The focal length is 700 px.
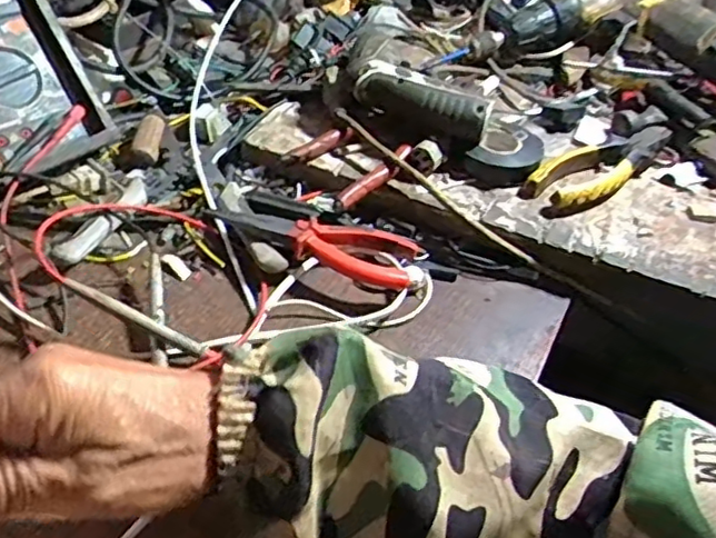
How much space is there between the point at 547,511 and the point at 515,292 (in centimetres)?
21.8

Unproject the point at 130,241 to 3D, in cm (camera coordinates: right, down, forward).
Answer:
(-16.7, -2.0, 51.3)

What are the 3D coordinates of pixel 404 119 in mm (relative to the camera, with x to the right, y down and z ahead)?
(38, -123, 577)

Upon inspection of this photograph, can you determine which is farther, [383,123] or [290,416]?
[383,123]

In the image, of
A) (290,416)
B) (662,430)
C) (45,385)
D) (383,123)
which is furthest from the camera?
(383,123)

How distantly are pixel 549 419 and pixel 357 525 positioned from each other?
10.8 cm

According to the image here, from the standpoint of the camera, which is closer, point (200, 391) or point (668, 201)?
point (200, 391)

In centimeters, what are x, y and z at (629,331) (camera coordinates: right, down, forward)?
(20.3, 4.7, 52.3)

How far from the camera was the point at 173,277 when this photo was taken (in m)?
0.495

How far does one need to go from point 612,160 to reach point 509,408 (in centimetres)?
33.0

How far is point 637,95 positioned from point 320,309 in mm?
394

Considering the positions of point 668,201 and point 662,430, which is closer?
point 662,430

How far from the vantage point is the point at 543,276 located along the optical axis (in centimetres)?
52.8

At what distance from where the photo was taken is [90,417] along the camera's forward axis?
26.0 cm

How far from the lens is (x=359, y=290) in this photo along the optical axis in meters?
0.500

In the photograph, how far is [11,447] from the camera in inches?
10.18

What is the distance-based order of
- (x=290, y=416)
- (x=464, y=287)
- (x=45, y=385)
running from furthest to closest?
(x=464, y=287)
(x=290, y=416)
(x=45, y=385)

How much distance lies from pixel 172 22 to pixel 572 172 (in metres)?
0.416

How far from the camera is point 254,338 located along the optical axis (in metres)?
0.449

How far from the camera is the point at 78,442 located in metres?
0.259

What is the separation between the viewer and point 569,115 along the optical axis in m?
0.647

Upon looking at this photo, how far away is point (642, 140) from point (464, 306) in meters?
0.242

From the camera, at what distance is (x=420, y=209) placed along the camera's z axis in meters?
0.547
